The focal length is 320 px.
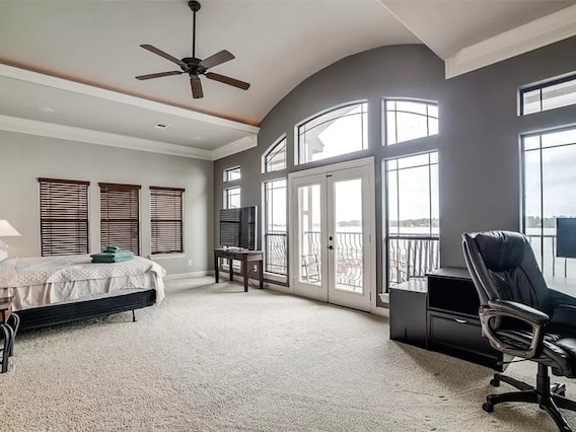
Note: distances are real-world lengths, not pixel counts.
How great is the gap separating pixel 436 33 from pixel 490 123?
103 cm

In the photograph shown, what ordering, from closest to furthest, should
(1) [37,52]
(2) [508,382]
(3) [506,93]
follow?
1. (2) [508,382]
2. (3) [506,93]
3. (1) [37,52]

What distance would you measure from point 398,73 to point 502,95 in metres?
1.32

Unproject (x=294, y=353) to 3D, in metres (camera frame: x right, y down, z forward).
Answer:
(0.06, 1.31, 3.04)

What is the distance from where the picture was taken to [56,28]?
356 centimetres

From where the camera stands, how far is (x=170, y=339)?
11.3 ft

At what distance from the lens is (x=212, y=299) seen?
5.15 metres

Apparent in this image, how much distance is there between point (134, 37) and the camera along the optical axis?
12.5 ft

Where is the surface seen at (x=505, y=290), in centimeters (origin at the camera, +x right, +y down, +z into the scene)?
(150, 51, 218)

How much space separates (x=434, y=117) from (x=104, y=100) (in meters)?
4.47

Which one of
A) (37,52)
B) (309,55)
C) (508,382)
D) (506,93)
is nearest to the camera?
(508,382)

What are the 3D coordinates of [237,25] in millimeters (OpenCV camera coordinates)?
(-595, -2264, 3817)

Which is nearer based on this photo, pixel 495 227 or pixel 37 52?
pixel 495 227

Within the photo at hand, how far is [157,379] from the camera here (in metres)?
2.56

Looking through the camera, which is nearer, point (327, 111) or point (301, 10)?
point (301, 10)

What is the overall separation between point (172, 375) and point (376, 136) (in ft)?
11.8

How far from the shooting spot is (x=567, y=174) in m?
2.86

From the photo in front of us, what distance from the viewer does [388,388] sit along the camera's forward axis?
2359 mm

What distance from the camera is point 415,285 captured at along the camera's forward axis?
343 centimetres

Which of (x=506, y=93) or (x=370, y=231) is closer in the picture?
(x=506, y=93)

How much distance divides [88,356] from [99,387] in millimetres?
726

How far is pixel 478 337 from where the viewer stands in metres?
2.79

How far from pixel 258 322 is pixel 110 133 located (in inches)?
189
